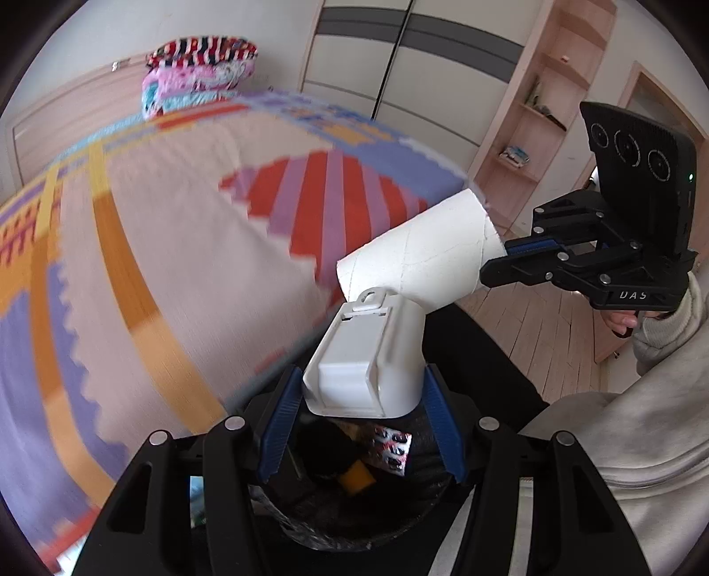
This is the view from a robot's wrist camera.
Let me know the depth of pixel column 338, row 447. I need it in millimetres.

313 millimetres

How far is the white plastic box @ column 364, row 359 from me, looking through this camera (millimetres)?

101 millimetres

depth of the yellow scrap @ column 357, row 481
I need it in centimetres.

30.6 centimetres

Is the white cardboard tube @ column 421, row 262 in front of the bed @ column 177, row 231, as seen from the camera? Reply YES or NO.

YES

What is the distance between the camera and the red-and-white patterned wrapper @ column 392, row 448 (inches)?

12.5 inches

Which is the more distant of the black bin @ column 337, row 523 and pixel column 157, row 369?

The black bin @ column 337, row 523

